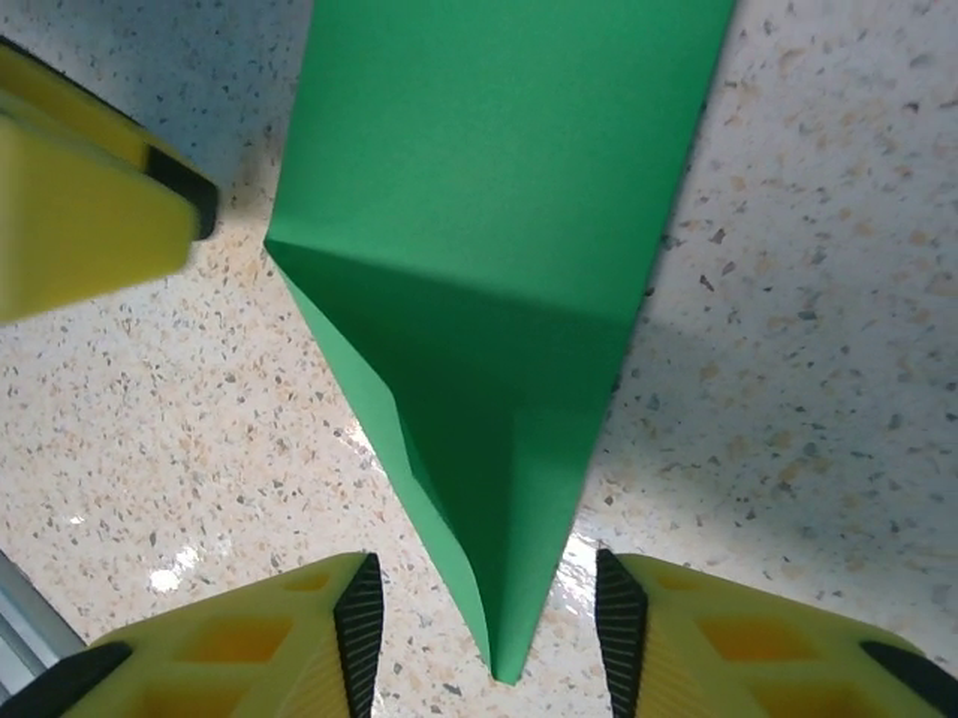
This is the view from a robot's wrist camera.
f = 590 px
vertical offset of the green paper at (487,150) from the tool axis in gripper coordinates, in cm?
The gripper should go 5.6 cm up.
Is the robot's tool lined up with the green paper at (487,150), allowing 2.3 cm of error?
Nope
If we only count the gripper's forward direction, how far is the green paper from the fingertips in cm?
Estimated 8.2 cm.
